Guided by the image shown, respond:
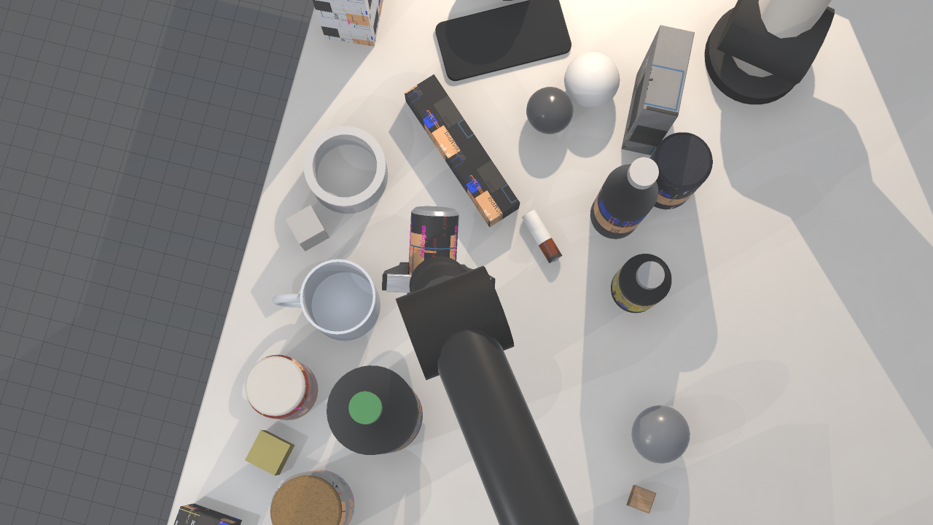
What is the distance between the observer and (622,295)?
4.456 feet

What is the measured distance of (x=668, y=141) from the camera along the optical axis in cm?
132.9

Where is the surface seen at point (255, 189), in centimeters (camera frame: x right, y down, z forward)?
(-40.3, -14.0, 226.7)

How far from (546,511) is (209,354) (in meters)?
1.40

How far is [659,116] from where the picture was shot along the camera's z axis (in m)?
1.29

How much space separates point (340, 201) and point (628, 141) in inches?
13.71

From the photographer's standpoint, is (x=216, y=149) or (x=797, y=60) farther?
(x=216, y=149)

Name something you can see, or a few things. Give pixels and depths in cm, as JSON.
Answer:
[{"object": "can", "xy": [681, 168], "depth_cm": 132.5}, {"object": "ball", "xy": [549, 110], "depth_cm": 140.2}]

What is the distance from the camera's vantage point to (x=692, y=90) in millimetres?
1465

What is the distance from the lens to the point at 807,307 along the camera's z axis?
1.43 meters

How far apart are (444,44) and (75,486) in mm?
1205

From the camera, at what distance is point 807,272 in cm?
143.2

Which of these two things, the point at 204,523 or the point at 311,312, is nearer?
the point at 204,523

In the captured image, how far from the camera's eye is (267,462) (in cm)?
135.6

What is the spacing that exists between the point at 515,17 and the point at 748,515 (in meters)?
0.66

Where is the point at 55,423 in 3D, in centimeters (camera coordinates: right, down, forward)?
(-76.1, 29.7, 219.8)

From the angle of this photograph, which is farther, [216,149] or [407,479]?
[216,149]

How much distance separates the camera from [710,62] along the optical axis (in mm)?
1442
